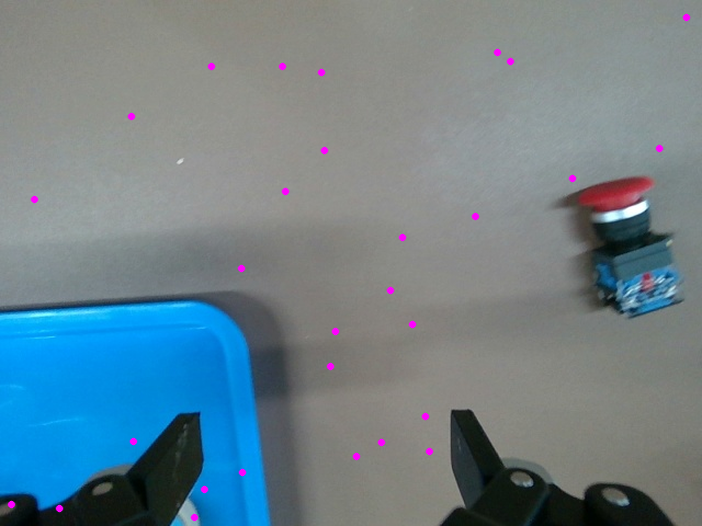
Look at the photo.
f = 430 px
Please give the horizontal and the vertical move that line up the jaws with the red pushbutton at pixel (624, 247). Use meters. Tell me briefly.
Translate 0.17 m right and 0.06 m up.

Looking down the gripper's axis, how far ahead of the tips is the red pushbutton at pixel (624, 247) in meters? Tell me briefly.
Something like 0.09 m.

